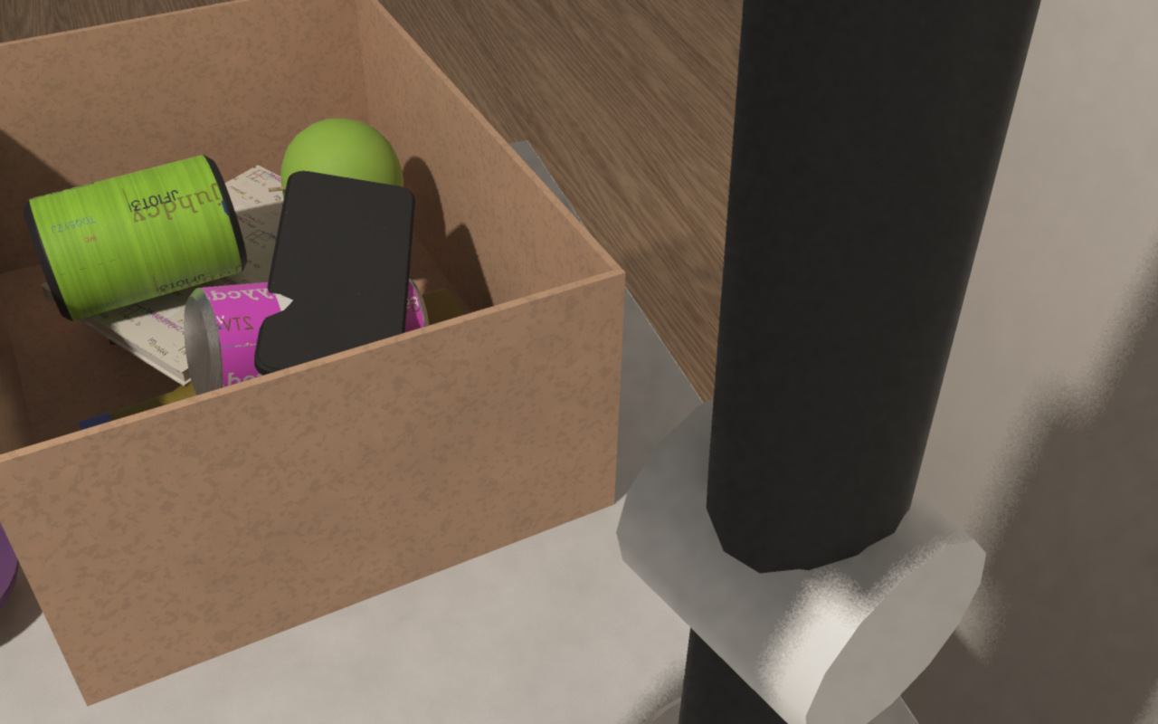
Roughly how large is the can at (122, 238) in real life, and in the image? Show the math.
Actual size ≈ 10.8 cm
Edges: (40, 263), (232, 206)
Apparent size = √((232 - 40)² + (263 - 206)²) = 200 px
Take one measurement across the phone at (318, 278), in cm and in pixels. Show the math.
Actual size ≈ 7.4 cm
Edges: (270, 270), (407, 293)
Apparent size = √((407 - 270)² + (293 - 270)²) = 139 px
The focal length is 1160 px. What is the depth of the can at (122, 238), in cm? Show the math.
Depth = focal length · actual size / apparent size = 1160 · 10.8 / 200 = 62.6 cm
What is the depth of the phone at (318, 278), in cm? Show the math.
Depth = focal length · actual size / apparent size = 1160 · 7.4 / 139 = 61.8 cm
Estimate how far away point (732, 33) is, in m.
2.587
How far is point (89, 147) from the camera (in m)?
0.817
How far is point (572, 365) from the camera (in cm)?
59.5
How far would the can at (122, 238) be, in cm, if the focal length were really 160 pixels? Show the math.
Depth = focal length · actual size / apparent size = 160 · 10.8 / 200 = 8.6 cm
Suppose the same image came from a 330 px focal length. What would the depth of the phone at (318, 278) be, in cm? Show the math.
Depth = focal length · actual size / apparent size = 330 · 7.4 / 139 = 17.6 cm
